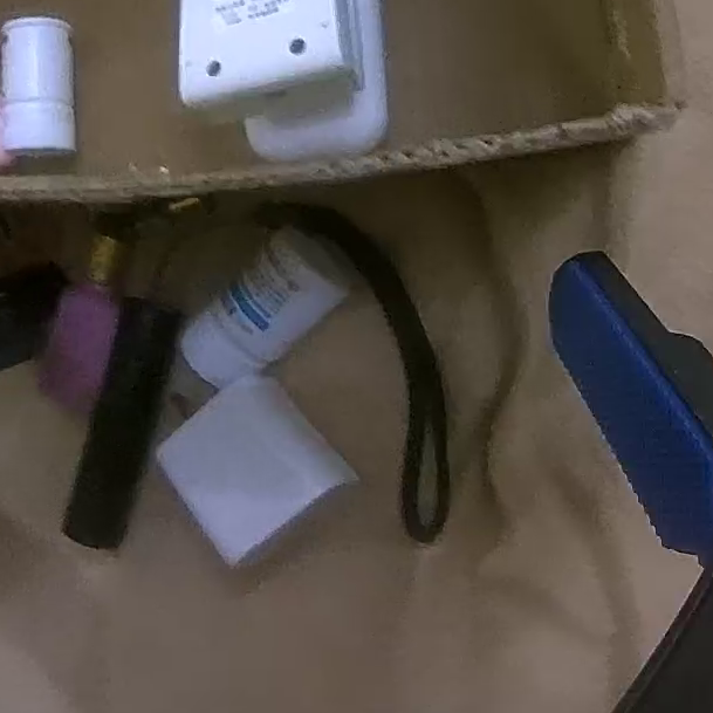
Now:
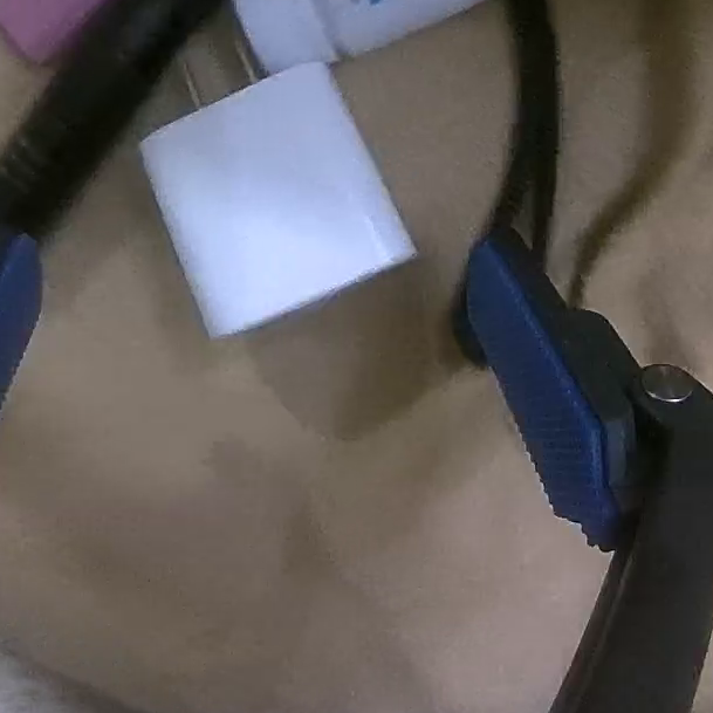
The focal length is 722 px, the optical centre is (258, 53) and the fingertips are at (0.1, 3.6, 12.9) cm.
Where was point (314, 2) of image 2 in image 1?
[228, 340]
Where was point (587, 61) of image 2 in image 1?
[447, 301]
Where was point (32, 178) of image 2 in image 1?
[100, 496]
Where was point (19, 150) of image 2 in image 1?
[85, 481]
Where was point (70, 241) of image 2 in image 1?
[139, 532]
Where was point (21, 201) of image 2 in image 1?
[100, 515]
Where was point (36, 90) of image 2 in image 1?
[83, 436]
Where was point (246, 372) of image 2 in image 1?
[274, 587]
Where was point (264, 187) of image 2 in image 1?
[241, 462]
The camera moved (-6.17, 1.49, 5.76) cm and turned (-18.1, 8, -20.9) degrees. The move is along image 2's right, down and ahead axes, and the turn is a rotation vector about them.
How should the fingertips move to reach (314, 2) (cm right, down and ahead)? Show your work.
Same point in image 1: (228, 340)
Lens distortion: large, but it has little effect on this depth
With the camera's turn undone = (228, 340) rotated by (18.1, -8, 20.9) degrees = (76, 60)
Disparity in x = 76 - 314 = -238 px
Pixels from centre = 76 - 258 = -182 px
Depth = (focal length * move right - pixels from centre * move ahead) / disparity = (722 * (-6.17) - (-182) * 5.76) / (-238) = (-4454.74 - (-1048.32)) / (-238) = -3406.42 / (-238) = 14.3 cm
Right of the camera = (x - centre x) * depth / focal length = (314 - 258) * 14.3 / 722 = 1.1 cm
Down from the camera = (y - centre y) * depth / focal length = (2 - 53) * 14.3 / 722 = -1.0 cm
From the fingertips = (right, down, depth) - fingertips = (1.1, -1.0, 14.3) - (0.1, 3.6, 12.9) = (1.0, -4.6, 1.4) cm
Between the fingers? no
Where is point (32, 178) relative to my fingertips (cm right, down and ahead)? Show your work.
Same point in image 1: (100, 496)
Lens distortion: too large to triangulate
Depth ≈ 14.9 cm
Right of the camera ≈ -4.9 cm
Down from the camera ≈ 2.7 cm
From the fingertips = (right, down, depth) - fingertips = (-4.9, 2.7, 14.9) - (0.1, 3.6, 12.9) = (-5.0, -0.9, 2.0) cm
Between the fingers? no
